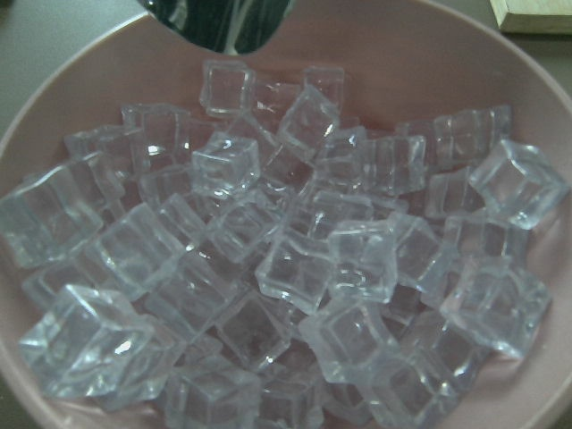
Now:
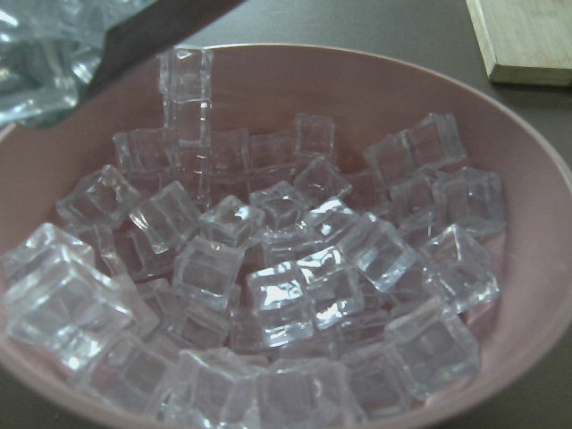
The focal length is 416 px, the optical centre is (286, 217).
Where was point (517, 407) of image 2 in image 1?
hidden
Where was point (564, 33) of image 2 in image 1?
out of view
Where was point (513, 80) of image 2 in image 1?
[525, 30]
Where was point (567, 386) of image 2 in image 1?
out of view
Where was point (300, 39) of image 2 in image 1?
out of view
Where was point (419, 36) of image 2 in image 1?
out of view
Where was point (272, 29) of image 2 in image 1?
out of view
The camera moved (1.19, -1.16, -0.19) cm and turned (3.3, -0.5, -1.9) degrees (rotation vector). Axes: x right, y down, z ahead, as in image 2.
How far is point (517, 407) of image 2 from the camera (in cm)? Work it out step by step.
Match in image 1: hidden, so can't triangulate
Depth by eye ≈ 19.4 cm
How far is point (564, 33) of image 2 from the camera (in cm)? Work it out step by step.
Match in image 1: out of view, so can't triangulate
Depth by eye ≈ 32.8 cm
